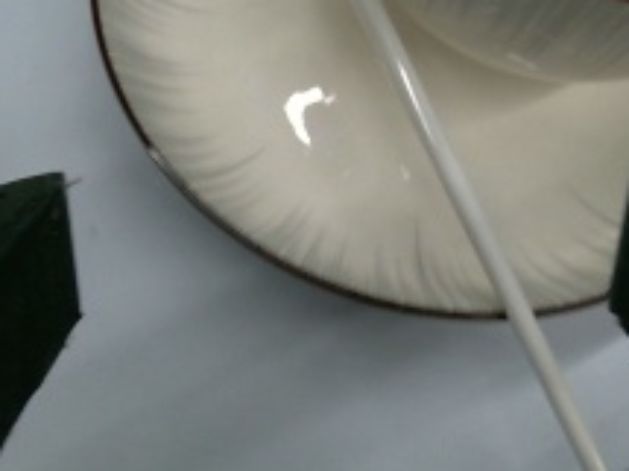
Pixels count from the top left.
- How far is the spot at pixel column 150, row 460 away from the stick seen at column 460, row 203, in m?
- About 0.097m
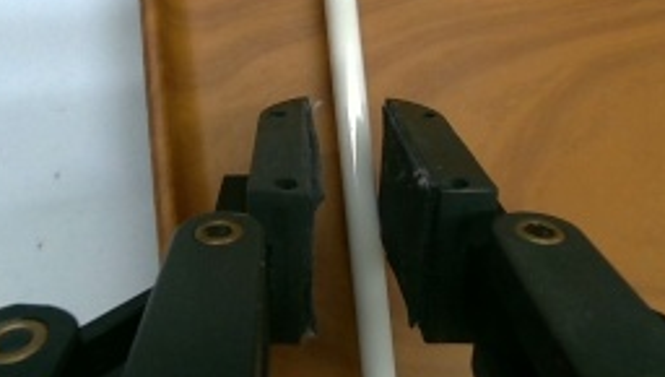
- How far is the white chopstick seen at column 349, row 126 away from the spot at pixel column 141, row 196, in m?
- About 0.041m
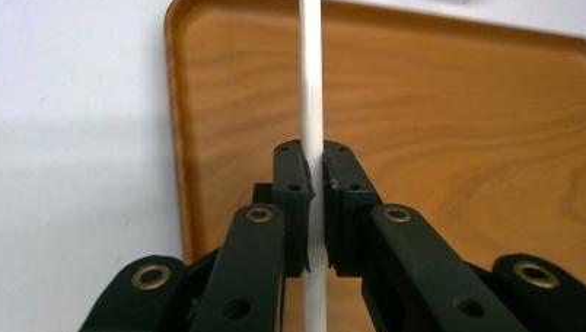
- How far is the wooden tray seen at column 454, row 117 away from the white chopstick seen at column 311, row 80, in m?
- About 0.133m
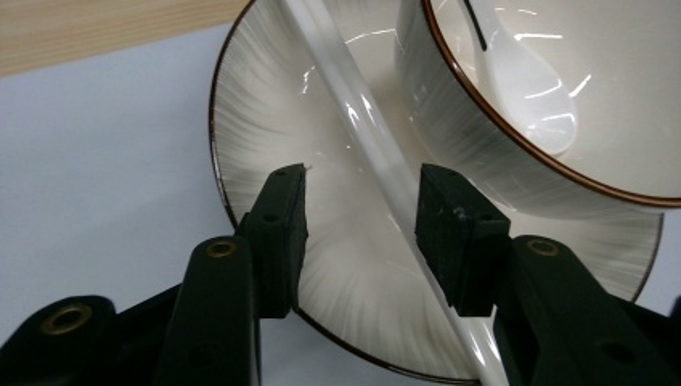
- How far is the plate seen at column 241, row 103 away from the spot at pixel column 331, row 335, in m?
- About 0.083m
